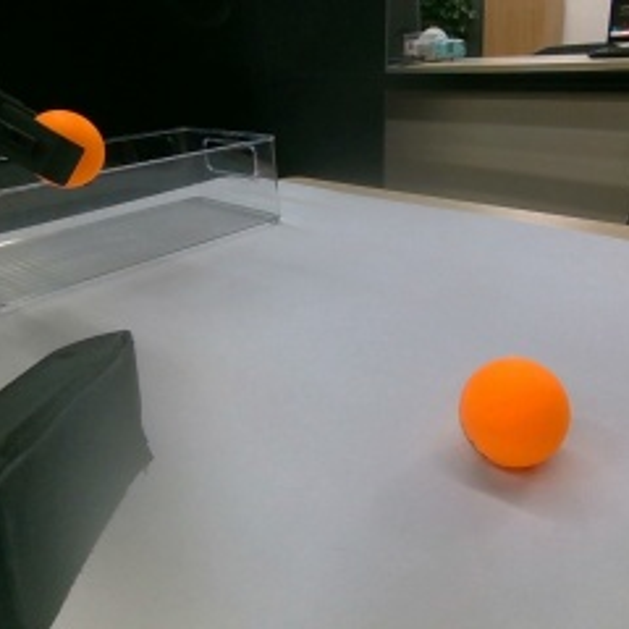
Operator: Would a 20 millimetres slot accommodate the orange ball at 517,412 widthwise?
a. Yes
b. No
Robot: b
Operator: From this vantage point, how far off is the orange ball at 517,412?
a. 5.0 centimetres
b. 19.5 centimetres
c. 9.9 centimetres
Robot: b
